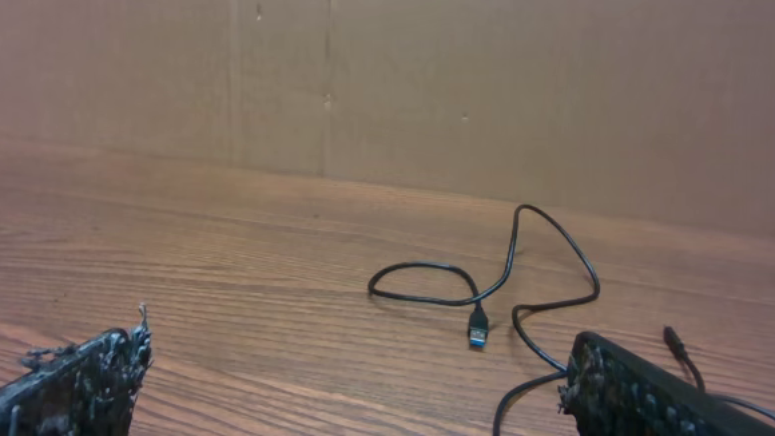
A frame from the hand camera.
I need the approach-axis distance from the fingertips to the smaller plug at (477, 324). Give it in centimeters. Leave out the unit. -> 22
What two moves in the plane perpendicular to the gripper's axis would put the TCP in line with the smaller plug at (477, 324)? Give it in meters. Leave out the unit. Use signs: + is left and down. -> [-0.10, 0.18]
